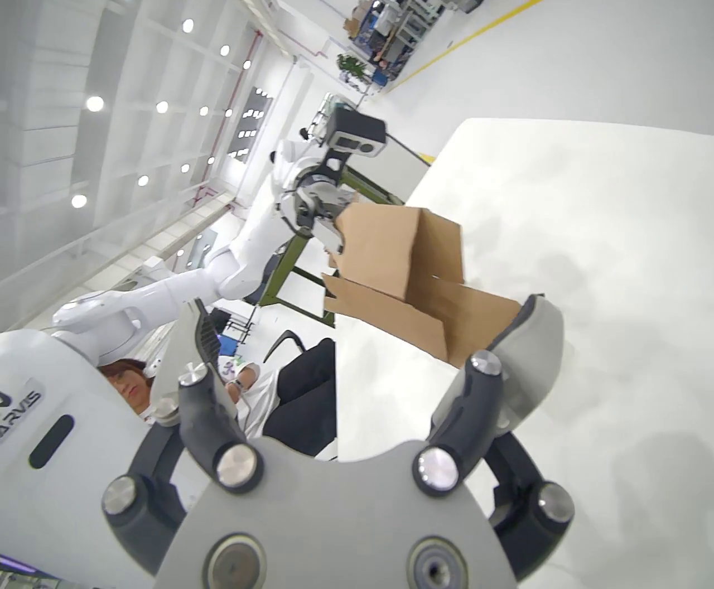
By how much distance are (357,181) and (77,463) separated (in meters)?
0.891

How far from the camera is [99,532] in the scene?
11.32 inches

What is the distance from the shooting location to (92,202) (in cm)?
406.5

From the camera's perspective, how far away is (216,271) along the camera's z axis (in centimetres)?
56.8

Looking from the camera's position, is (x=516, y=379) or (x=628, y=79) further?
(x=628, y=79)

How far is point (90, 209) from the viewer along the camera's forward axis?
408.1 cm

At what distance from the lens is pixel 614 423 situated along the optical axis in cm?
16.4

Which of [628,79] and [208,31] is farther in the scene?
[208,31]

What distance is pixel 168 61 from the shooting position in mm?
4133

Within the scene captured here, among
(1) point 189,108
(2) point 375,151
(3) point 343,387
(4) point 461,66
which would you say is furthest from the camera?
(1) point 189,108

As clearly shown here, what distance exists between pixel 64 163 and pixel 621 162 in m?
5.717

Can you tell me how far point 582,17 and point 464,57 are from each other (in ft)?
4.675

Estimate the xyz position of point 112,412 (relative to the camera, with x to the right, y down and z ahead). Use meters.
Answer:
(-0.362, 0.206, 0.371)

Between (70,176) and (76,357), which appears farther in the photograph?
(70,176)

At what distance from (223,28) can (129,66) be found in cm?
222.5

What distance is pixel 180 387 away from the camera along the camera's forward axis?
71mm

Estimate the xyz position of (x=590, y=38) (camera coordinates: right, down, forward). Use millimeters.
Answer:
(1174, -1170, 1162)

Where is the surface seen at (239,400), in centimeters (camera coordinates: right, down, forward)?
(-41.7, 45.3, 95.1)

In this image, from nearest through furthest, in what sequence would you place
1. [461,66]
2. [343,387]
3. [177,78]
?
[343,387] < [461,66] < [177,78]

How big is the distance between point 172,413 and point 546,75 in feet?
6.685

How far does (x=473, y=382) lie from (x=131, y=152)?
6.100m

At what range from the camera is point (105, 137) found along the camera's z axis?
379.1 centimetres

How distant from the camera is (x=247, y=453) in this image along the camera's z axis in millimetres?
58
